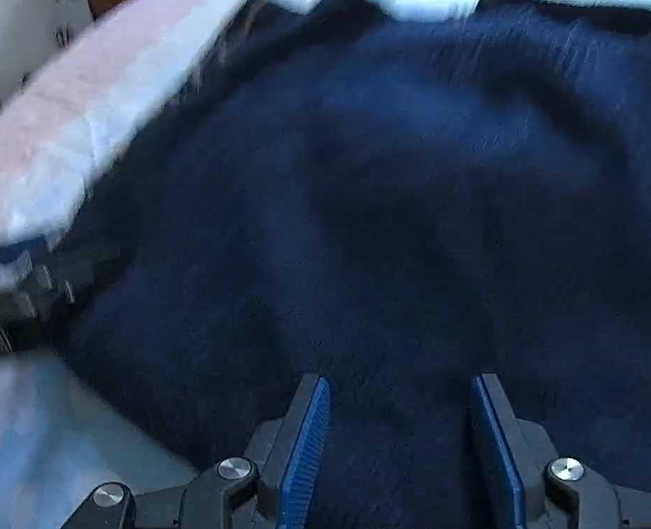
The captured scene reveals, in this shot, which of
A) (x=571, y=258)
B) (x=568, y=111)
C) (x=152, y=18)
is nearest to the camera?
(x=571, y=258)

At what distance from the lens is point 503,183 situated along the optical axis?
14.1 centimetres

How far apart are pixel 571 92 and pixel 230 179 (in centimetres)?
15.2

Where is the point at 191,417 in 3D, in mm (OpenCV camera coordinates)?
(-46, 50, 135)

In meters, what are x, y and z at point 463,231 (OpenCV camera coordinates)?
(0.045, -0.011, 0.137)

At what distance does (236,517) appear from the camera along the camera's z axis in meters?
0.070

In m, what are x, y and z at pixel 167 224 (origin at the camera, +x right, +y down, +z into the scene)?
(-0.069, -0.017, 0.181)

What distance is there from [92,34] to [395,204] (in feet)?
1.975

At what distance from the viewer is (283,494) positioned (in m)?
0.074

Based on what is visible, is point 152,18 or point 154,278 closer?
point 154,278

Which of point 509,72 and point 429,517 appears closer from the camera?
point 429,517

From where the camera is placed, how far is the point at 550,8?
7.52 inches

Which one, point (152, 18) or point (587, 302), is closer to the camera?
point (587, 302)

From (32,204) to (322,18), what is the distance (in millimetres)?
245

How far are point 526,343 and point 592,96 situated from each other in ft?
0.383

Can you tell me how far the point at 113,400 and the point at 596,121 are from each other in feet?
0.739

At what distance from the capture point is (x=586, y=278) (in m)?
0.119

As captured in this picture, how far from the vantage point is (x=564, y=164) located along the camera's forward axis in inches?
5.51

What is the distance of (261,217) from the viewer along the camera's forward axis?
165 millimetres

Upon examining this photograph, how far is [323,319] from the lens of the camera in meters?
0.138

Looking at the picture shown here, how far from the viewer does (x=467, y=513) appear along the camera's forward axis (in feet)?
0.315

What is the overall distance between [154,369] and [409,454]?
0.094 meters

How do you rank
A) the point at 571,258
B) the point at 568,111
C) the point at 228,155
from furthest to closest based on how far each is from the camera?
the point at 228,155, the point at 568,111, the point at 571,258
